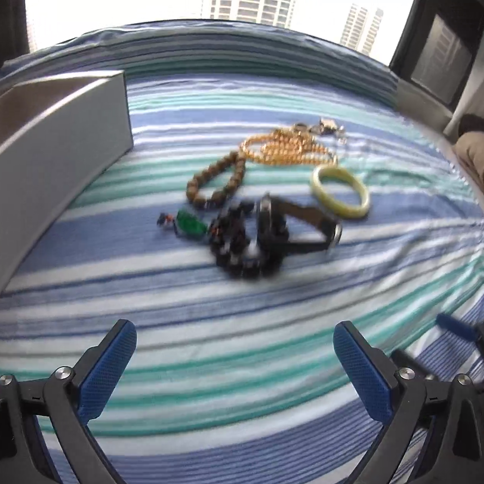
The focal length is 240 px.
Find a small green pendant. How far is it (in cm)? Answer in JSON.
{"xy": [189, 224], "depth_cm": 19.3}
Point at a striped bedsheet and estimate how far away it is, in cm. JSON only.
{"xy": [234, 398], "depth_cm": 13.4}
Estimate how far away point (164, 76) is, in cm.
38.2
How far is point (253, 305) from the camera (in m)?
0.170
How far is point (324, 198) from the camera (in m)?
0.226
